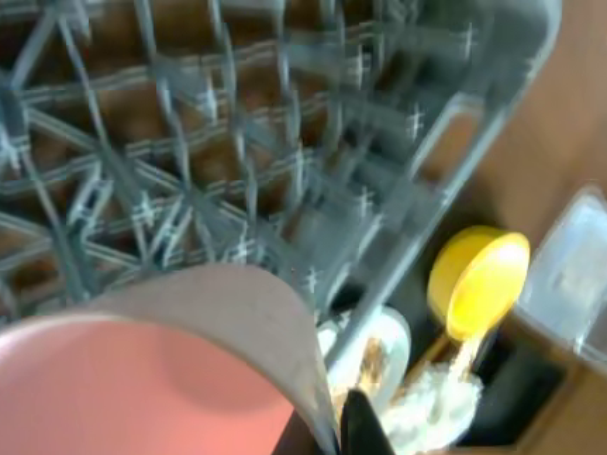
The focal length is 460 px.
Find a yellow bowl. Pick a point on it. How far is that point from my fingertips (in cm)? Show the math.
Where the fingertips would meet: pixel (332, 416), depth ≈ 9.5 cm
Yellow bowl: pixel (479, 272), depth ≈ 49.4 cm
Forward = object depth - fingertip depth = 49.4 - 9.5 = 39.9 cm
Right of the fingertips ≈ 15.4 cm
Down from the fingertips ≈ -1.4 cm
Distance = √(forward² + right² + down²) = √(39.9² + 15.4² + (-1.4)²) = 42.8 cm
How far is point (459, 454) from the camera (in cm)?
78.2
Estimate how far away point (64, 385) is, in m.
0.113
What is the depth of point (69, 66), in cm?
22.2
